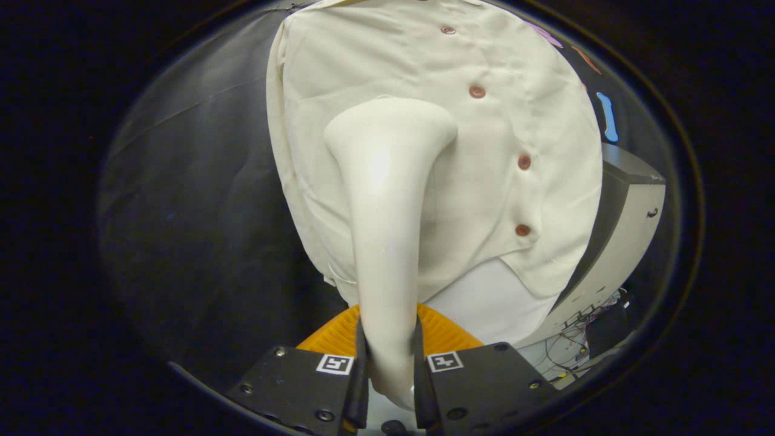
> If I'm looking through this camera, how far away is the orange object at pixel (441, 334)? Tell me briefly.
93 mm.
